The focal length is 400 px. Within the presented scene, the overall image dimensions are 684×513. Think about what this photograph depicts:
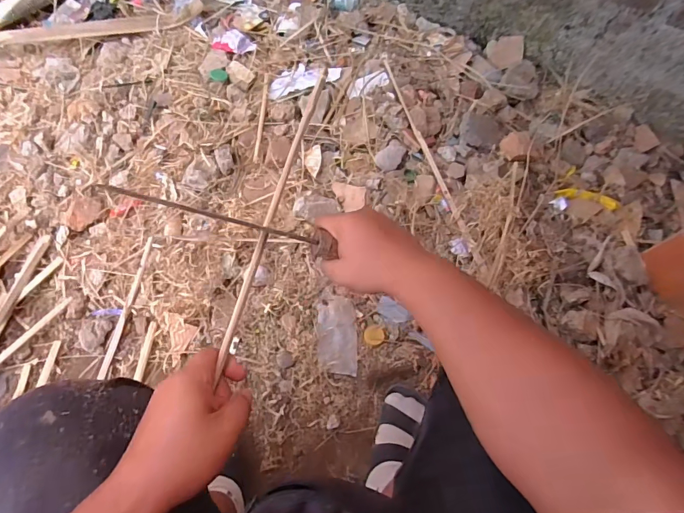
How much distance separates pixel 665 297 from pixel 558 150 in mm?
390

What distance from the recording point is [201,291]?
755mm

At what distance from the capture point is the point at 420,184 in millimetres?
896

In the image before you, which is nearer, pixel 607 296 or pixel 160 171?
pixel 607 296

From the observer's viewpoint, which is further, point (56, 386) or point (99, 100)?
point (99, 100)

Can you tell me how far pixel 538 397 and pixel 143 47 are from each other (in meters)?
1.18

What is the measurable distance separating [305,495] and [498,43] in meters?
1.14

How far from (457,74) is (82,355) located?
1065mm

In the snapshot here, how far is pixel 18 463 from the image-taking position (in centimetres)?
30.3

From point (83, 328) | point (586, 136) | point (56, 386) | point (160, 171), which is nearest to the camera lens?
point (56, 386)

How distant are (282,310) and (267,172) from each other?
1.031 ft

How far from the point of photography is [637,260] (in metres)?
0.83

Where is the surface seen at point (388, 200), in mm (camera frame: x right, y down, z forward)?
(97, -121, 865)

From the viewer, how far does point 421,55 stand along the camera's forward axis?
1.05 m

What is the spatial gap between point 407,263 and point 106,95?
0.94 meters

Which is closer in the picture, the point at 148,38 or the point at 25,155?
the point at 25,155

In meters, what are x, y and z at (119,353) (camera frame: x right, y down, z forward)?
(-0.424, 0.184, 0.758)

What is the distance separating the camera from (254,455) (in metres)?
0.70

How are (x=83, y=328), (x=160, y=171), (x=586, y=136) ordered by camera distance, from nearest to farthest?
(x=83, y=328)
(x=160, y=171)
(x=586, y=136)

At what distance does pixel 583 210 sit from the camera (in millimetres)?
902

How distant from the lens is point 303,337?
2.553 feet

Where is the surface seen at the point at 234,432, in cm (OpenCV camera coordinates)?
(-8.7, 14.1, 32.6)

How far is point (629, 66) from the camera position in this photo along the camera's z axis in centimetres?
96.7
